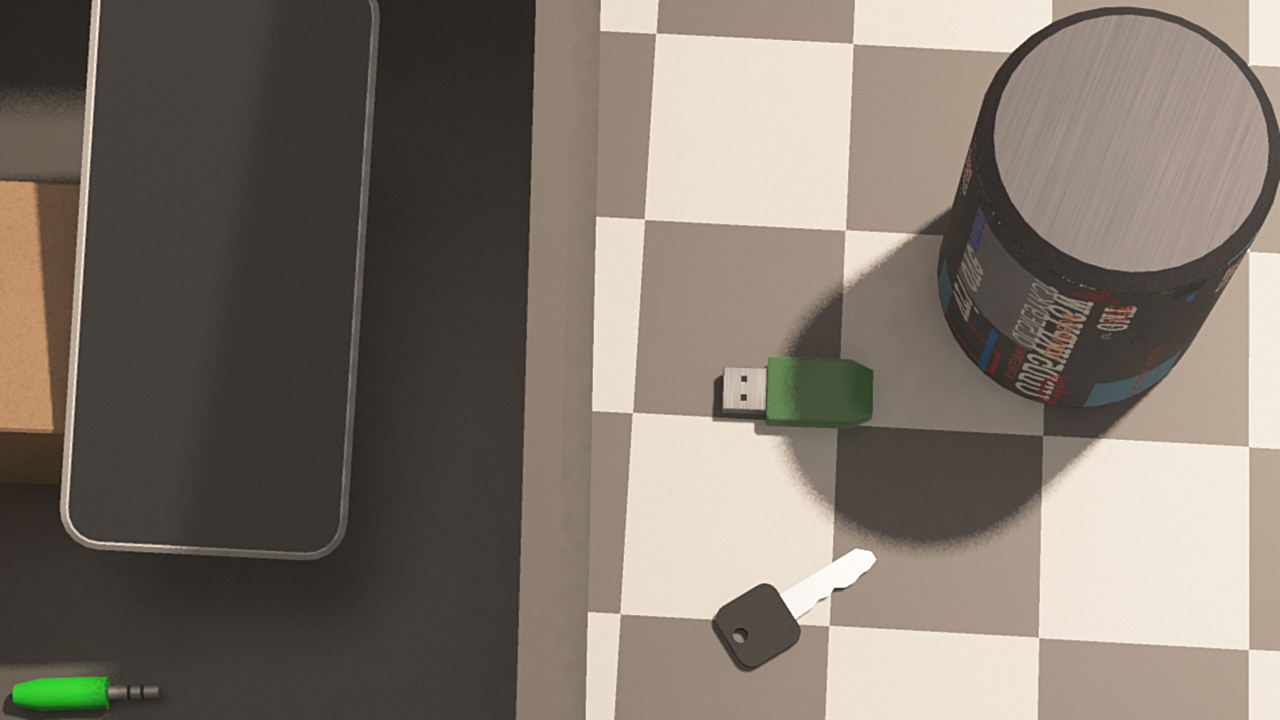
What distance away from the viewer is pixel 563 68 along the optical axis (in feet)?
1.959

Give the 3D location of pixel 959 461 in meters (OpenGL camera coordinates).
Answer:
(0.087, -0.028, -0.800)

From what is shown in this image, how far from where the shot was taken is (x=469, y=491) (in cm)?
79.6

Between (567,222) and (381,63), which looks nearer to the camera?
(567,222)

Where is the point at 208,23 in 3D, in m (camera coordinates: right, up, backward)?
(-0.108, 0.084, -0.738)

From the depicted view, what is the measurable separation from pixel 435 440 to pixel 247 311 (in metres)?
0.081

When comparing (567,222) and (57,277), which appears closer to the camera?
(567,222)

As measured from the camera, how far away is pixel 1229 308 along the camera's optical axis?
0.812 m

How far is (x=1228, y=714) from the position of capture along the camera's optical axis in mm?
780

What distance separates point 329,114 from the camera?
0.743 meters

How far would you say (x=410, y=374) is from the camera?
80.5 cm

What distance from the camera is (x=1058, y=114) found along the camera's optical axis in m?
0.711

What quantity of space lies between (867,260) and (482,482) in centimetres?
12.4

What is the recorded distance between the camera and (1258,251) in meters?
0.817

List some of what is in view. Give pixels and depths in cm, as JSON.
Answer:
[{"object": "plug", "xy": [77, 693], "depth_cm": 77.2}, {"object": "key", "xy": [782, 611], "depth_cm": 78.6}]

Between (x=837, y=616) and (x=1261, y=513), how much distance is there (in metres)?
0.118

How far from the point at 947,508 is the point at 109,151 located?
0.795 feet

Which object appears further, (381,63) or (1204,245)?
(381,63)
